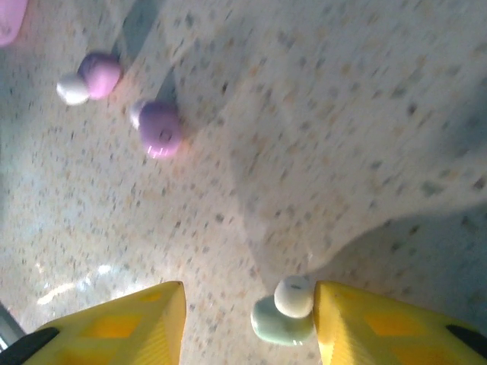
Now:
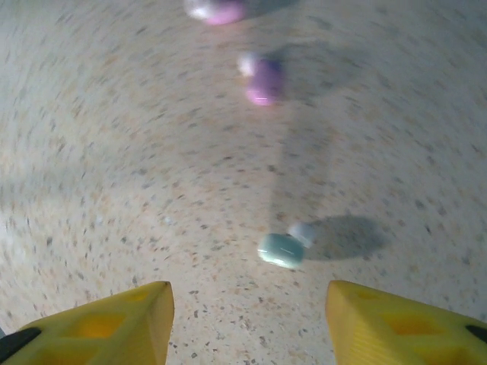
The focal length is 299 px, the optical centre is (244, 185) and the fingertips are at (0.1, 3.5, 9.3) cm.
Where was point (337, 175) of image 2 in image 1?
[289, 194]
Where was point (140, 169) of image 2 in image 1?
[123, 264]
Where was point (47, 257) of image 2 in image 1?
out of view
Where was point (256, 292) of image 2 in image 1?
out of view
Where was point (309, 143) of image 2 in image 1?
[239, 169]
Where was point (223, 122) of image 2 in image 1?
[157, 187]
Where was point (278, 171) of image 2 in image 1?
[227, 218]
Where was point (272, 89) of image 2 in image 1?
[161, 135]
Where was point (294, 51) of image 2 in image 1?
[179, 71]
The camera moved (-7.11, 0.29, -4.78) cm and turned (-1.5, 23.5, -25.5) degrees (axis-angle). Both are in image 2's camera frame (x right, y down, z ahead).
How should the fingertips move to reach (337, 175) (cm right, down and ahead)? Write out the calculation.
In image 1: (289, 194)
Lens distortion: small
Corrected for the turn = (289, 194) rotated by (1.5, -23.5, 25.5) degrees = (162, 178)
Parallax in x = 162 - 337 = -175 px
Pixels from centre = 162 - 244 = -82 px
Depth = (focal length × move right - pixels from centre × move ahead) / parallax = (299 × (-7.11) - (-82) × (-4.78)) / (-175) = (-2125.89 - 391.96) / (-175) = -2517.85 / (-175) = 14.4 cm
Right of the camera = (x - centre x) × depth / focal length = (337 - 244) × 14.4 / 299 = 4.5 cm
Down from the camera = (y - centre y) × depth / focal length = (175 - 185) × 14.4 / 299 = -0.5 cm
Offset = (right, down, depth) - fingertips = (4.5, -0.5, 14.4) - (0.1, 3.5, 9.3) = (4.4, -4.0, 5.1) cm
Between the fingers? no
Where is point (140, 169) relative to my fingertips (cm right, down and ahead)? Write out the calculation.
In image 1: (123, 264)
Lens distortion: small
Corrected for the turn = (123, 264) rotated by (1.5, -23.5, 25.5) degrees = (-88, 168)
Parallax in x = -88 - 140 = -228 px
Pixels from centre = -88 - 244 = -332 px
Depth = (focal length × move right - pixels from centre × move ahead) / parallax = (299 × (-7.11) - (-332) × (-4.78)) / (-228) = (-2125.89 - 1586.96) / (-228) = -3712.85 / (-228) = 16.3 cm
Right of the camera = (x - centre x) × depth / focal length = (140 - 244) × 16.3 / 299 = -5.7 cm
Down from the camera = (y - centre y) × depth / focal length = (169 - 185) × 16.3 / 299 = -0.9 cm
Offset = (right, down, depth) - fingertips = (-5.7, -0.9, 16.3) - (0.1, 3.5, 9.3) = (-5.8, -4.4, 7.0) cm
Between the fingers? no
